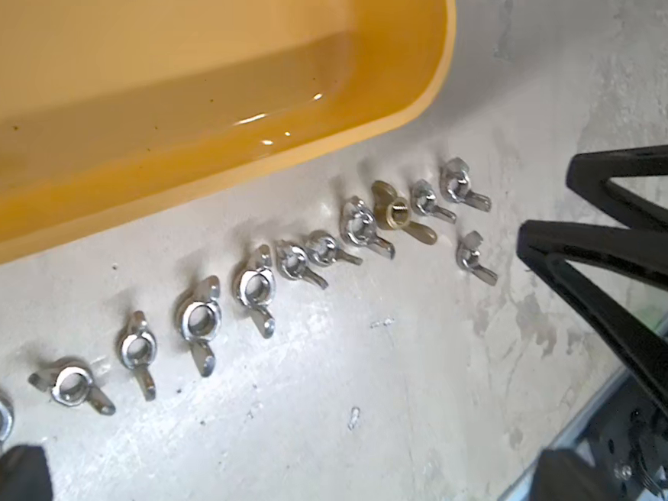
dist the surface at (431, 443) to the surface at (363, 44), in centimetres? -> That's roughly 21.9 cm.
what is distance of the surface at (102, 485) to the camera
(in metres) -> Roughly 0.220 m from the viewpoint.
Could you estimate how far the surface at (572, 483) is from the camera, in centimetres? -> I'd estimate 9.6 cm.
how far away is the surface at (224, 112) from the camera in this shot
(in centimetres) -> The camera is 23.0 cm from the surface at (224, 112).
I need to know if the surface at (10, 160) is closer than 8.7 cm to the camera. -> no
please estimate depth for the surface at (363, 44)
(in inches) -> Somewhere near 10.4 in.
